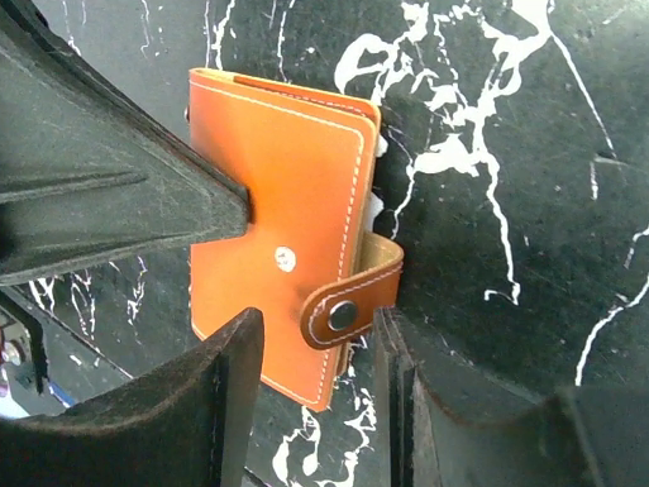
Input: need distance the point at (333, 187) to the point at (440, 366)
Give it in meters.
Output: 0.069
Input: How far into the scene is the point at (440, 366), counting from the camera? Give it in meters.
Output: 0.092
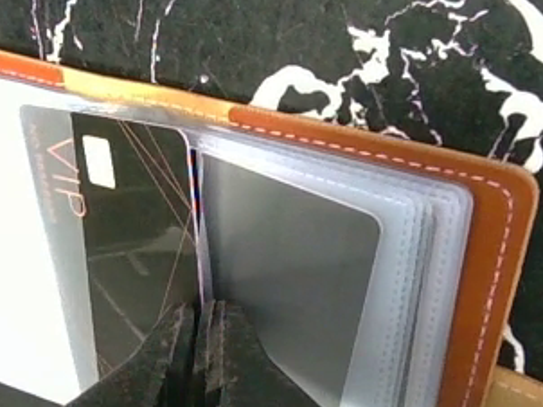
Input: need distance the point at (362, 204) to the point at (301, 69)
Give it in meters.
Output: 0.027
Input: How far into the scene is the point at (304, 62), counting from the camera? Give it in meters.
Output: 0.130
